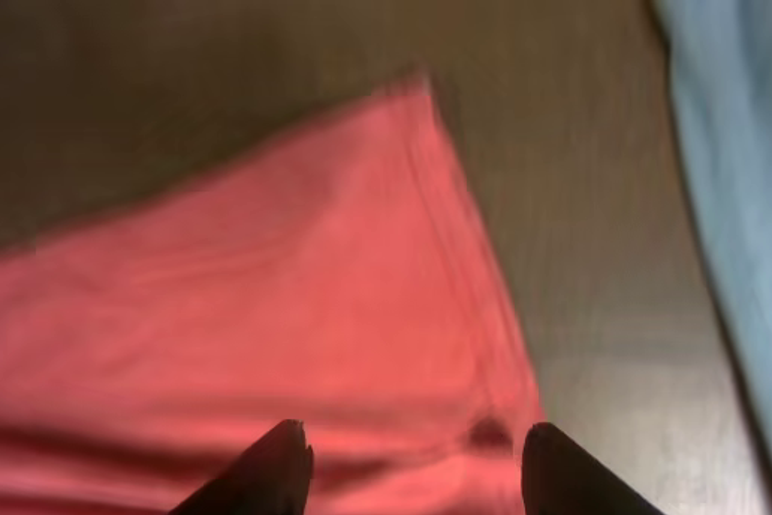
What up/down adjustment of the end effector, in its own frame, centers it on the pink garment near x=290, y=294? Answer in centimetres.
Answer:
down 2.5 cm
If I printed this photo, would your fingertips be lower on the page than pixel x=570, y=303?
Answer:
yes
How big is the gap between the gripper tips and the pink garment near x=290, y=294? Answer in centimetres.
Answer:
roughly 12.7 cm
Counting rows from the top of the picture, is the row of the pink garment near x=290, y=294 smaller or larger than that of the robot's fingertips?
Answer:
smaller
